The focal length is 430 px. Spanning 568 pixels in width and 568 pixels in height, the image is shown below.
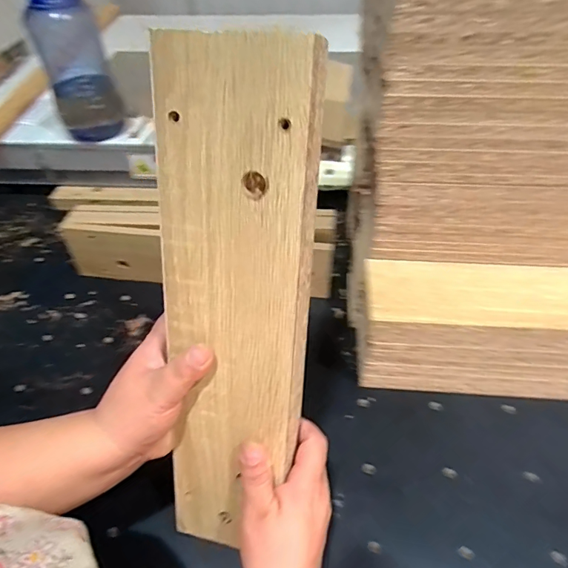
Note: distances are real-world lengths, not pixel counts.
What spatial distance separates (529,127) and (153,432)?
40.4cm

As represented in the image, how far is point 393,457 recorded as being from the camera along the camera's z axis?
1.516 ft

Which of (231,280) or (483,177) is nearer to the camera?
(231,280)

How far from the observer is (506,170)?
415mm

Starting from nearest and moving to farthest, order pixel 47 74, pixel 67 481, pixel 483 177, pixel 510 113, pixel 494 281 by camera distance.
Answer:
pixel 67 481 → pixel 510 113 → pixel 483 177 → pixel 494 281 → pixel 47 74

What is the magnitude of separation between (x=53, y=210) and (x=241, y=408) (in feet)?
2.221

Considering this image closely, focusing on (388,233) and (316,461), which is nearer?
(316,461)

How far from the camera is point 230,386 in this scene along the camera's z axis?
30.5cm

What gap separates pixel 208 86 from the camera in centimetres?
23.5

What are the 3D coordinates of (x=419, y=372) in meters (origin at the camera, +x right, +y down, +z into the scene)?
(0.154, 0.101, 0.492)

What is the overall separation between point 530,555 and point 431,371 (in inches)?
7.32

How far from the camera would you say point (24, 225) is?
0.766 meters

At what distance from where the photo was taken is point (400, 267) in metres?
0.491

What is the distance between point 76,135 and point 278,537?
0.793 meters

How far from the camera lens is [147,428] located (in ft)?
0.982

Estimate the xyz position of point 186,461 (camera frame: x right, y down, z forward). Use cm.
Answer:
(-7.8, 14.2, 34.4)

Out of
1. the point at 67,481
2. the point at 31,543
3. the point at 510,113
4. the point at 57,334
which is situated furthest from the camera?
the point at 57,334

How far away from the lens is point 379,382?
0.510 m

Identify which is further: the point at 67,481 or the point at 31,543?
the point at 67,481

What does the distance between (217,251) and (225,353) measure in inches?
2.85

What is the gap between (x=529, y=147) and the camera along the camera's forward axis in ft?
1.305

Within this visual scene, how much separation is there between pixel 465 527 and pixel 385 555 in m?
0.083

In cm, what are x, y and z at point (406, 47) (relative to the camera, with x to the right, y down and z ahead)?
(10.1, -19.5, 35.5)
